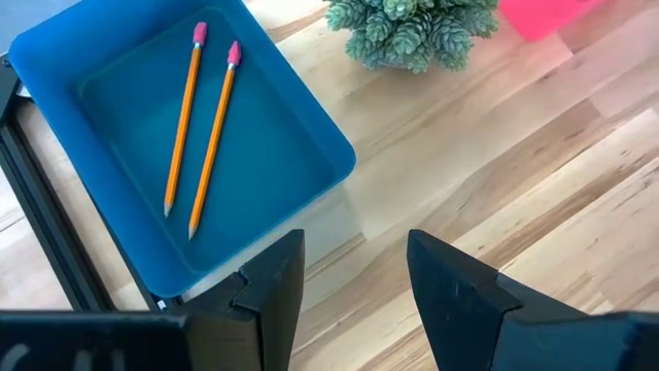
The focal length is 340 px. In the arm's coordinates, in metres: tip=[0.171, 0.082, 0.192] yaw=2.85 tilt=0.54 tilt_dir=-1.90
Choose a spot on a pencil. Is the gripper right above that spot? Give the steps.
Pencil: at (234, 52)
Going straight down, the gripper lands at: (339, 251)
Error right in the image ≈ -0.105 m
Error up in the image ≈ 0.197 m
Image right, in the arm's axes = (cos(yaw), sin(yaw)) = (cos(2.85), sin(2.85)) = (-0.958, 0.287)
Image up, in the arm's axes = (-sin(yaw), cos(yaw)) = (-0.287, -0.958)
Move = error right × image right + error up × image up = -0.105 × (-0.958, 0.287) + 0.197 × (-0.287, -0.958) = (0.044, -0.219) m
Target = tip + move = (0.171, 0.082) + (0.044, -0.219) = (0.215, -0.137) m
Length of the move = √(0.044² + (-0.219)²) = 0.223 m
Lined up (within 0.02 m)? 0.223 ≥ 0.02, so no
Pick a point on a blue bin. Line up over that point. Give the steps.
Blue bin: at (101, 60)
Going straight down, the gripper lands at: (339, 251)
Error right in the image ≈ -0.238 m
Error up in the image ≈ 0.188 m
Image right, in the arm's axes = (cos(yaw), sin(yaw)) = (cos(2.85), sin(2.85)) = (-0.958, 0.287)
Image up, in the arm's axes = (-sin(yaw), cos(yaw)) = (-0.287, -0.958)
Move = error right × image right + error up × image up = -0.238 × (-0.958, 0.287) + 0.188 × (-0.287, -0.958) = (0.174, -0.248) m
Target = tip + move = (0.171, 0.082) + (0.174, -0.248) = (0.345, -0.166) m
Length of the move = √(0.174² + (-0.248)²) = 0.303 m
Lined up before moving (within 0.02 m)? 0.303 ≥ 0.02, so no
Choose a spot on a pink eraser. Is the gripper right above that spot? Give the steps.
Pink eraser: at (202, 27)
Going straight down, the gripper lands at: (339, 251)
Error right in the image ≈ -0.140 m
Error up in the image ≈ 0.225 m
Image right, in the arm's axes = (cos(yaw), sin(yaw)) = (cos(2.85), sin(2.85)) = (-0.958, 0.287)
Image up, in the arm's axes = (-sin(yaw), cos(yaw)) = (-0.287, -0.958)
Move = error right × image right + error up × image up = -0.140 × (-0.958, 0.287) + 0.225 × (-0.287, -0.958) = (0.070, -0.256) m
Target = tip + move = (0.171, 0.082) + (0.070, -0.256) = (0.241, -0.174) m
Length of the move = √(0.070² + (-0.256)²) = 0.265 m
Lined up (within 0.02 m)? 0.265 ≥ 0.02, so no
